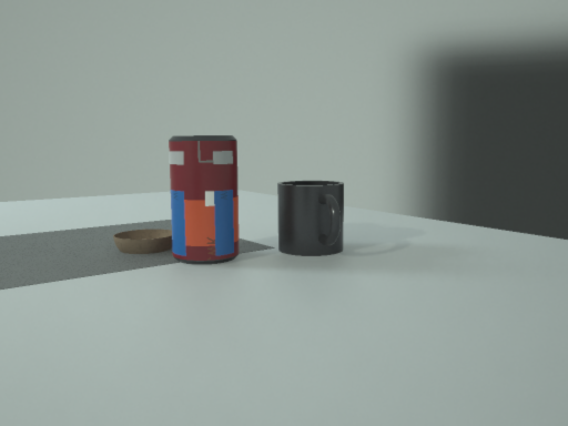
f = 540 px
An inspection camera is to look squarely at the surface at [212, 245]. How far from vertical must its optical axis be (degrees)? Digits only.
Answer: 90
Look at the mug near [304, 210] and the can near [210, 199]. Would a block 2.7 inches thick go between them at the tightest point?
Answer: No.
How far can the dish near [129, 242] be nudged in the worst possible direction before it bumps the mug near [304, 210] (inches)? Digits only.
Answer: 4.4
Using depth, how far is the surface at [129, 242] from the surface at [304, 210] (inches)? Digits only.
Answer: 7.3
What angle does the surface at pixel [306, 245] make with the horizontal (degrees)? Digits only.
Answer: 89
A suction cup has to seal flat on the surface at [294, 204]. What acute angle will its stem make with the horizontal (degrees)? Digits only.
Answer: 0
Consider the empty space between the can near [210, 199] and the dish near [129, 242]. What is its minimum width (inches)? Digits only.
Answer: 0.9
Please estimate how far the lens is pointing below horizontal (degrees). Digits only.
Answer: 8
